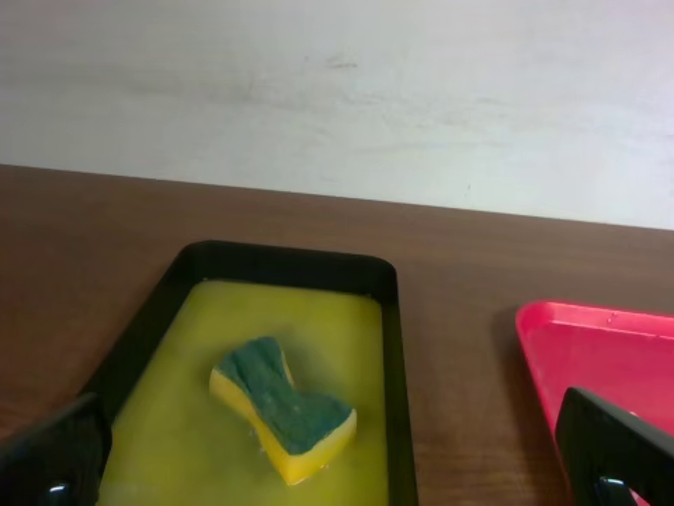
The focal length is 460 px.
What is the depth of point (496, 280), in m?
0.473
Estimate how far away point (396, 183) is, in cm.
62.6
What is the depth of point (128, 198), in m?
0.584
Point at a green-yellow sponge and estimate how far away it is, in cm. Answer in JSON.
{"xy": [305, 422], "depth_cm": 26.3}
